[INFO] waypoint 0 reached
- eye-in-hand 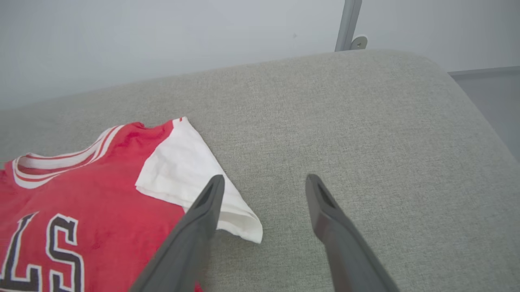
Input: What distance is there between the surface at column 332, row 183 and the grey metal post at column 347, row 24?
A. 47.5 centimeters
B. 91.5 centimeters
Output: A. 47.5 centimeters
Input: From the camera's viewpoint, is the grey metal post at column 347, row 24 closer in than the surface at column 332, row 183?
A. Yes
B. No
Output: B. No
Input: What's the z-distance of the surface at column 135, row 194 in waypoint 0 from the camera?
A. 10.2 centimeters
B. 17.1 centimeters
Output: B. 17.1 centimeters
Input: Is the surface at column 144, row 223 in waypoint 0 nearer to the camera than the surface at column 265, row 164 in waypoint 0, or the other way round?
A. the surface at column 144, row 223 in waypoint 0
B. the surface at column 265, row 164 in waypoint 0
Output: A. the surface at column 144, row 223 in waypoint 0
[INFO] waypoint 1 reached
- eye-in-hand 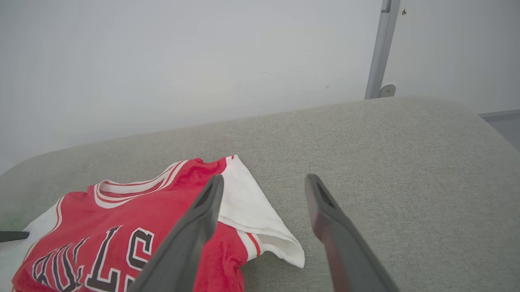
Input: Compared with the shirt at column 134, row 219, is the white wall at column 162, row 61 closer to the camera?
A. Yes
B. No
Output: B. No
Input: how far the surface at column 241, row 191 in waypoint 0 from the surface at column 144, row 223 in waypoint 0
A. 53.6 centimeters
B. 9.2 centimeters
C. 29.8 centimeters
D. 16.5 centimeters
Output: B. 9.2 centimeters
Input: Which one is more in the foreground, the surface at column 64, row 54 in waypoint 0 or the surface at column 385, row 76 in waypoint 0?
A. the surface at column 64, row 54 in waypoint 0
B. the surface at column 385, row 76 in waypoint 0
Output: B. the surface at column 385, row 76 in waypoint 0
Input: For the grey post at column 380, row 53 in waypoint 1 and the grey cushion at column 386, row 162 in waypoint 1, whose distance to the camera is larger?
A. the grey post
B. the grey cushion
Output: A. the grey post
